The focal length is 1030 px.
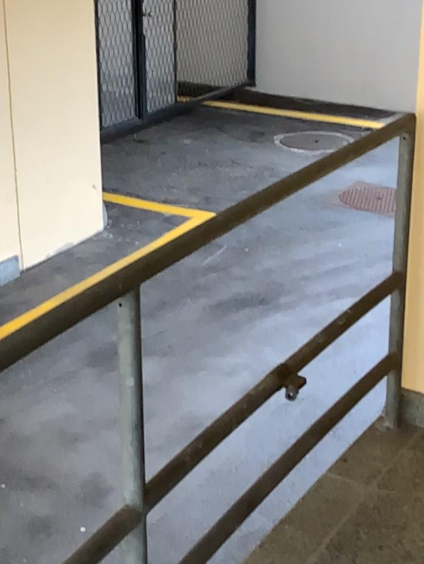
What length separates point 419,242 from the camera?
2.97 m

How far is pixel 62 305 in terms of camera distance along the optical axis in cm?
168

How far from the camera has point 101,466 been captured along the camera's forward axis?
459 cm

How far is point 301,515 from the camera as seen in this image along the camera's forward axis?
8.83ft

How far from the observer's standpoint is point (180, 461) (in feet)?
6.60

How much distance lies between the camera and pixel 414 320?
3.08 meters

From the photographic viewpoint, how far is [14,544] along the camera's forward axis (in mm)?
4011
